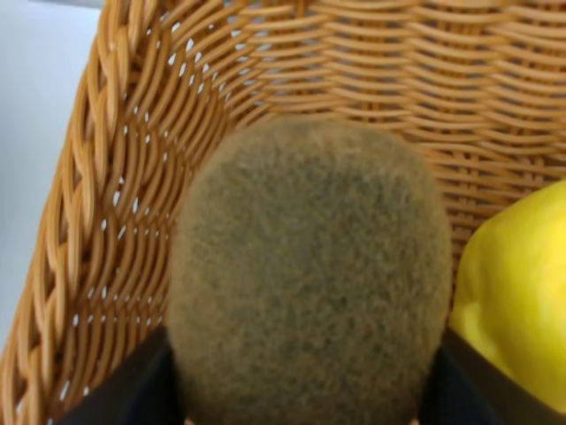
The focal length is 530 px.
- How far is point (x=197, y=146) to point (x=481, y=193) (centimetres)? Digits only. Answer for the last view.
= 10.6
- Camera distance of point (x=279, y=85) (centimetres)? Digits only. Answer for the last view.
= 19.2
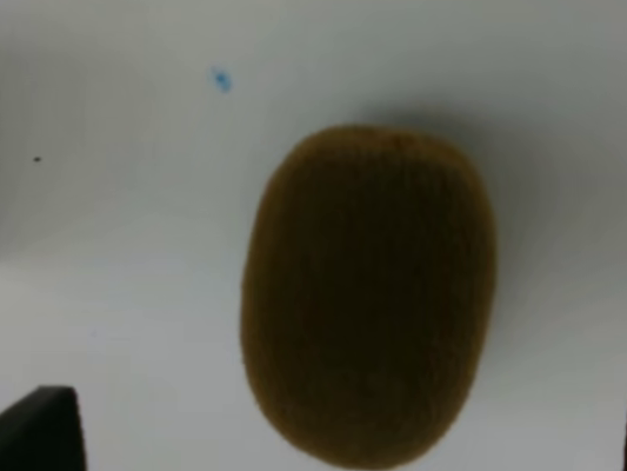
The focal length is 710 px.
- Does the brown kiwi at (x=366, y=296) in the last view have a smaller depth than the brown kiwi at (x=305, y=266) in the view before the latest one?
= no
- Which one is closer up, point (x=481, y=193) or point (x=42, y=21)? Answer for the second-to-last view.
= point (x=481, y=193)
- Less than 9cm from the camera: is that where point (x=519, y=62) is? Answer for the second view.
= no
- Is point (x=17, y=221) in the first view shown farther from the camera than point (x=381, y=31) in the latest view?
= yes
